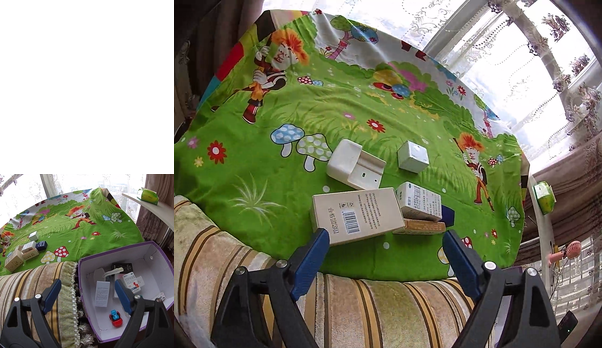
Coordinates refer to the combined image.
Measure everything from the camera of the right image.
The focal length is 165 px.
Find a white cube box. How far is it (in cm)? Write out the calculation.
Position in the image: (412, 157)
Edges: (397, 152), (429, 162)
Apparent span = √((429 - 397)² + (162 - 152)²) = 34 px
Actual span ≈ 6.1 cm
Depth = focal length × actual span / apparent span = 165 × 6.1 / 34 = 29.6 cm
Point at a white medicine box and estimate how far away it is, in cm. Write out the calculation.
Position in the image: (420, 201)
Edges: (417, 220), (419, 186)
Apparent span = √((419 - 417)² + (220 - 186)²) = 34 px
Actual span ≈ 4.9 cm
Depth = focal length × actual span / apparent span = 165 × 4.9 / 34 = 23.8 cm
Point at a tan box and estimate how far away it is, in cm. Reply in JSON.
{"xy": [423, 227], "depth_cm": 22.2}
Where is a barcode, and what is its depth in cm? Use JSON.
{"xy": [351, 222], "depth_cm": 15.7}
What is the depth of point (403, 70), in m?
0.424
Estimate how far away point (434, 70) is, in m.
0.452
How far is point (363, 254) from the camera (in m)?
0.197
